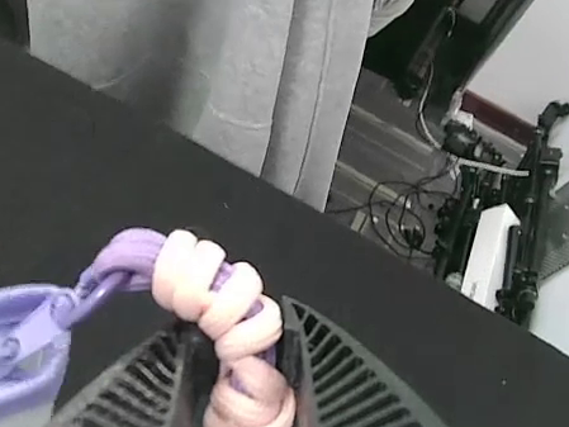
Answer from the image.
> Estimate the camera's range to the spot at 408,300.
About 0.403 m.
> distance from camera to the spot at 23,169?
I'd say 0.375 m.
> I need to know which of the spot at 197,184 and the spot at 371,382 is farther from the camera.
The spot at 197,184 is the more distant one.
> In this image, is the spot at 197,199 over 0.23 m away from the camera?
yes
> What is the distance between the camera and the spot at 213,185?
That's 0.410 m.
